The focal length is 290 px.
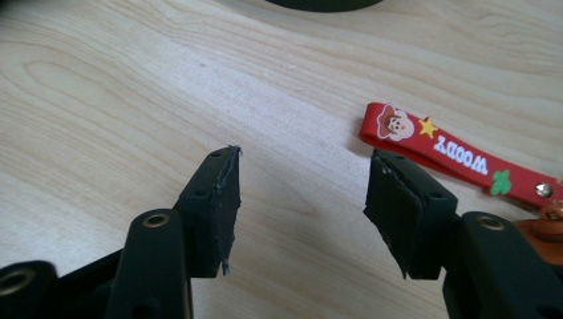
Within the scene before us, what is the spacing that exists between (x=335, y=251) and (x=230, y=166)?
0.217 feet

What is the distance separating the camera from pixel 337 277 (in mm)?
124

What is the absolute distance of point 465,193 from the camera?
0.142 m

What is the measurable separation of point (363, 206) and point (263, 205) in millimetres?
46

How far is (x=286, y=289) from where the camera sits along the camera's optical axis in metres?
0.121

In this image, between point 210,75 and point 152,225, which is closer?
point 152,225

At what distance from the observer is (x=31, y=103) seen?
0.427 feet

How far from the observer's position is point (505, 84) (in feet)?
0.535

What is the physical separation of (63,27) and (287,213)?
0.143m

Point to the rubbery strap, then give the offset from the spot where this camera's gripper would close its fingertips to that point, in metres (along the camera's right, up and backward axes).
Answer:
[432,142], offset (0.061, 0.016, -0.020)

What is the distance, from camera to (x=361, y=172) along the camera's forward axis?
0.455 feet

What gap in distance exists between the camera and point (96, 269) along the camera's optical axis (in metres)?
0.061

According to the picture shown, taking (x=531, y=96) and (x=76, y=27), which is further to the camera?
(x=531, y=96)

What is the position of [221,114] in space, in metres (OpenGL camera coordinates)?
(-0.028, 0.022, -0.139)

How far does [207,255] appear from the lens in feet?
0.242

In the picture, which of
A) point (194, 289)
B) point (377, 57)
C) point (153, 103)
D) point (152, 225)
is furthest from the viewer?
point (377, 57)

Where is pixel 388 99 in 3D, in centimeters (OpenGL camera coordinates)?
(5.7, 3.2, -15.1)

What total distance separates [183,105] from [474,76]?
160 millimetres
